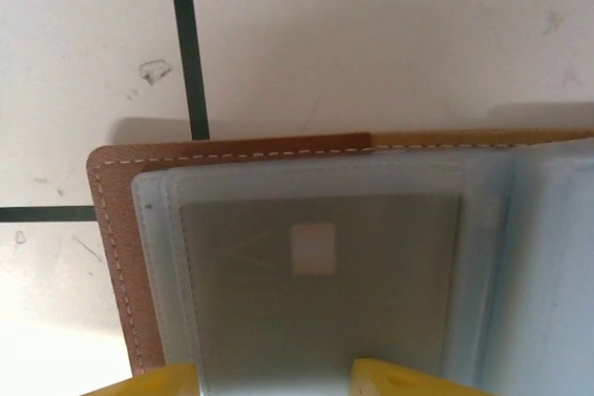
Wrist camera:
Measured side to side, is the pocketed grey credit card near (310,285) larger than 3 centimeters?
yes
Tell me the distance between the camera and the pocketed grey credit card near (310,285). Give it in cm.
8.3 centimeters
